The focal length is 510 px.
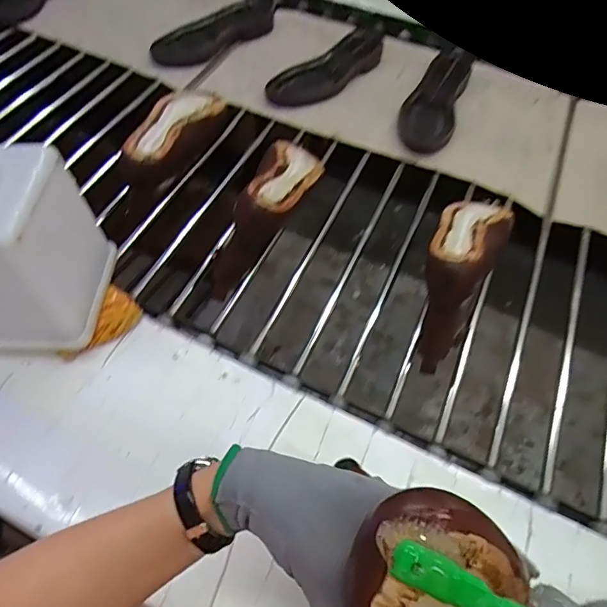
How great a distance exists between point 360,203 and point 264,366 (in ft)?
1.401

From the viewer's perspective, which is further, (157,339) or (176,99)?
(176,99)

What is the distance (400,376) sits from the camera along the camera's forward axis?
0.601m

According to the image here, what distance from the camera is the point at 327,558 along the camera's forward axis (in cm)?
26.7

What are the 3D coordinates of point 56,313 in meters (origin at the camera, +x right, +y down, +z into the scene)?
(-0.240, 0.010, 0.491)

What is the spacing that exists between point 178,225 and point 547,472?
1.845ft

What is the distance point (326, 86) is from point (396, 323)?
461mm

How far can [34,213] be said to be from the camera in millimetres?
443

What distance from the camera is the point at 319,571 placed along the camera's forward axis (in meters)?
0.266

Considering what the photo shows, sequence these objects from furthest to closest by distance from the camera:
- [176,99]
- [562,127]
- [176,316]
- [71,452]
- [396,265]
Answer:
1. [562,127]
2. [176,99]
3. [396,265]
4. [176,316]
5. [71,452]

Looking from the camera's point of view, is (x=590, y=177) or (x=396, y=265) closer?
(x=396, y=265)

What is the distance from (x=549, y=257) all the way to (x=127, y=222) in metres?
0.633

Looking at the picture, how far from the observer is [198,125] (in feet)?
2.551

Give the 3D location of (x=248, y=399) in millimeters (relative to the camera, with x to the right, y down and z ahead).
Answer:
(-59, 101, 536)

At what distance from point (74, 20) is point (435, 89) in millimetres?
765

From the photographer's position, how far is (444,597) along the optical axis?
0.193 metres

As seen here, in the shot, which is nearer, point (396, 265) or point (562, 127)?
point (396, 265)

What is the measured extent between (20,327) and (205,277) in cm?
23.4

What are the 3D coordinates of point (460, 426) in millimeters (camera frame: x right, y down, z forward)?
(228, 180, 737)

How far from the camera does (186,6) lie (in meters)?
1.154

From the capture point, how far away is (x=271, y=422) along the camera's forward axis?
52.4cm

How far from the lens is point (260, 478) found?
28.8 centimetres

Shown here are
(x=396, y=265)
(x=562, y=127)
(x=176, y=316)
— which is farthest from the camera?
(x=562, y=127)
